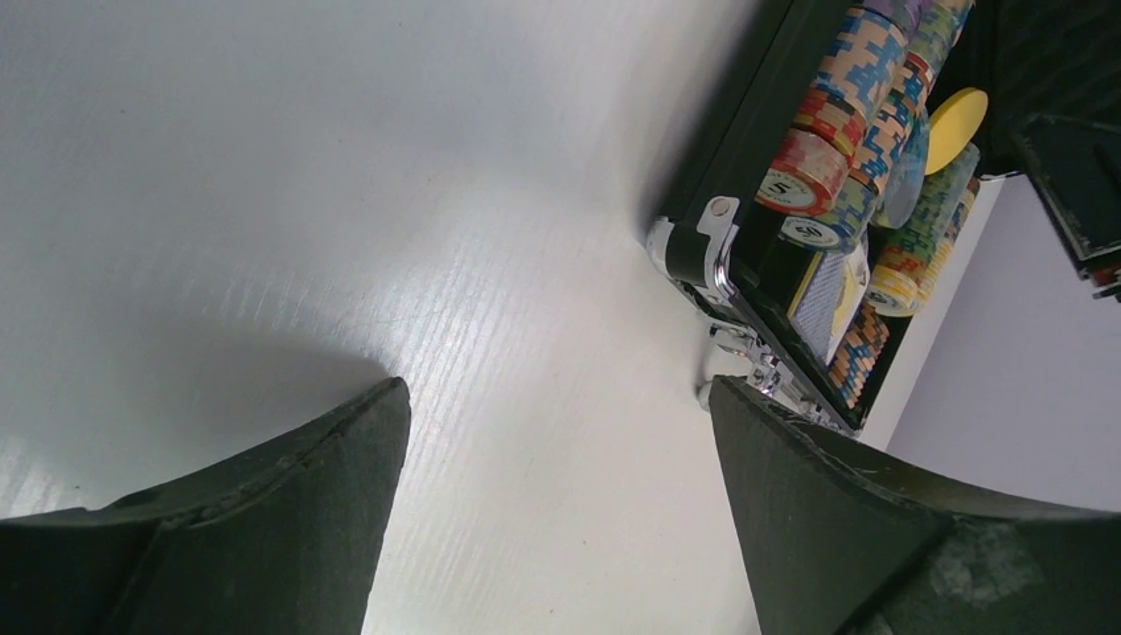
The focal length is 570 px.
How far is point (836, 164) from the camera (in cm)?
19.4
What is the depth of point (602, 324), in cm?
20.7
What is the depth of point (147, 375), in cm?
10.8
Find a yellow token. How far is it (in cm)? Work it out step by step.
Pixel: (959, 115)
Endpoints: (928, 157), (979, 90)
Size in pixels = √((979 - 928)² + (157 - 90)²) = 84 px
Physical size ≈ 4.5 cm
Distance = focal length × physical size / size in pixels = 570 × 4.5 / 84 = 30.5 cm
